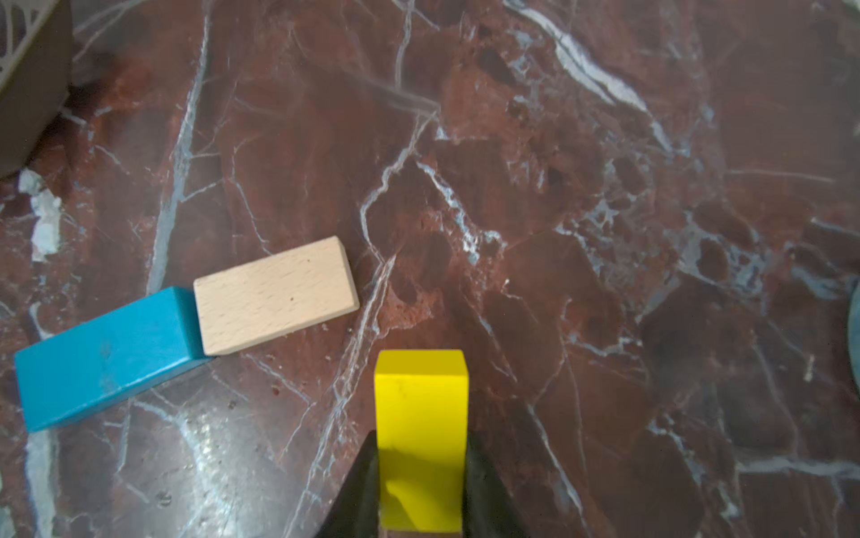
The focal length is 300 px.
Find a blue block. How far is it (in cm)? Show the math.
Pixel: (112, 357)
Edges: (92, 320), (125, 398)
Apparent size = √((125 − 92)² + (398 − 320)²) = 85 px
Real size ≈ 3.1 cm
Depth = focal length × real size / apparent size = 300 × 3.1 / 85 = 10.9 cm
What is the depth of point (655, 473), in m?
0.126
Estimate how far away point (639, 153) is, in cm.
15.9
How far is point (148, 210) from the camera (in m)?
0.141
